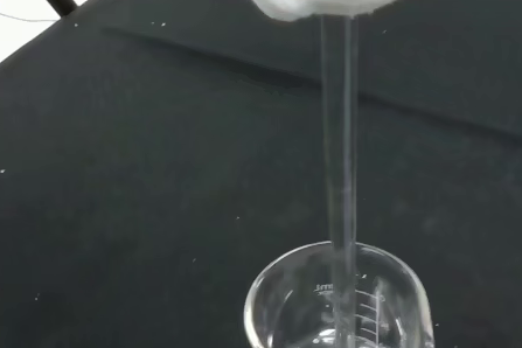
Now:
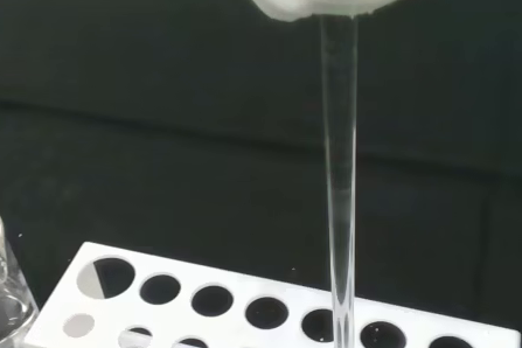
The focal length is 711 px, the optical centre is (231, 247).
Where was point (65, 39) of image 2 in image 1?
[419, 21]
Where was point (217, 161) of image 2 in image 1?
out of view
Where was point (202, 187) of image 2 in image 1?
out of view
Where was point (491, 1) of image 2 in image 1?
out of view
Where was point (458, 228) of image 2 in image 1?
out of view
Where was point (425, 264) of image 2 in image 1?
out of view
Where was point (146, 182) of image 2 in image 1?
out of view
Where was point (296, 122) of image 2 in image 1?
out of view
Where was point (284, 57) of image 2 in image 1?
out of view
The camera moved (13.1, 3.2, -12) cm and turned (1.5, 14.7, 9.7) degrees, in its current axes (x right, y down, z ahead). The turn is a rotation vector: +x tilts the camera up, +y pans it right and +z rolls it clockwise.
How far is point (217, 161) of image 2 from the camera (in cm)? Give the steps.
Same point in image 1: out of view, so can't triangulate
Depth by eye ≈ 56.8 cm
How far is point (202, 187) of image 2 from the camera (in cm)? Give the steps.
Same point in image 1: out of view, so can't triangulate
Depth by eye ≈ 54.9 cm
